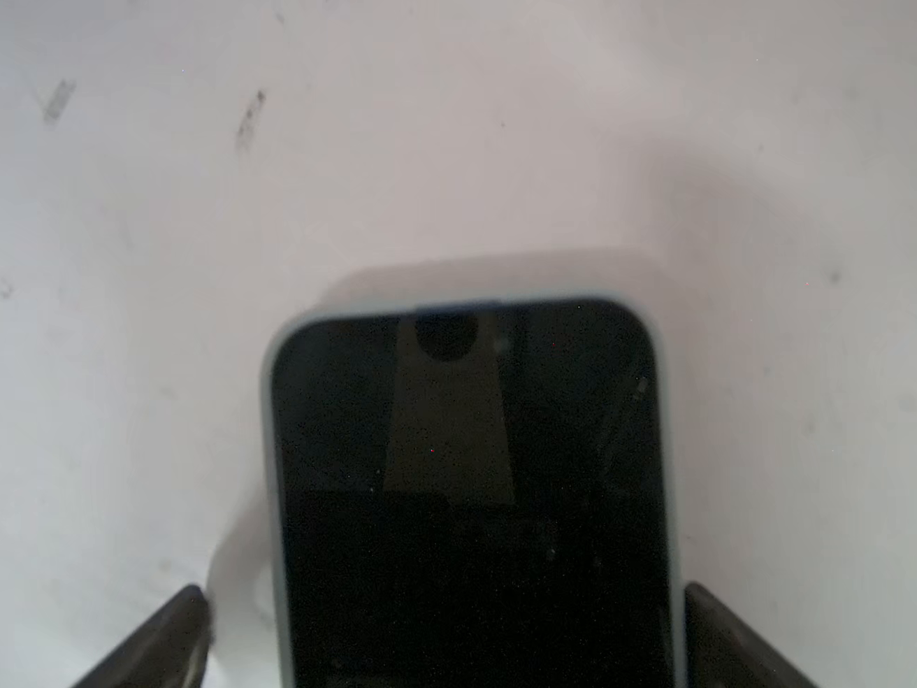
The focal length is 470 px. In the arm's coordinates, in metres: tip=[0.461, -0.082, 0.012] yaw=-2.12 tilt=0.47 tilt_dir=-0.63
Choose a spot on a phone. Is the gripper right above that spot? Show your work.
Phone: at (472, 513)
Going straight down, the gripper lands at: (437, 607)
Offset right in the picture: about 0.006 m
Offset up in the picture: about 0.021 m
Picture right, in the arm's axes = (cos(yaw), sin(yaw)) = (cos(-2.12), sin(-2.12)) = (-0.522, -0.853)
Picture up, in the arm's axes = (-sin(yaw), cos(yaw)) = (0.853, -0.522)
Move = offset right * picture right + offset up * picture up = 0.006 * (-0.522, -0.853) + 0.021 * (0.853, -0.522) = (0.015, -0.016) m
Target = tip + move = (0.461, -0.082) + (0.015, -0.016) = (0.476, -0.098) m
Distance to move = sqrt(0.015^2 + (-0.016)^2) = 0.022 m
Lined up (within 0.02 m)? 0.022 >= 0.02, so no
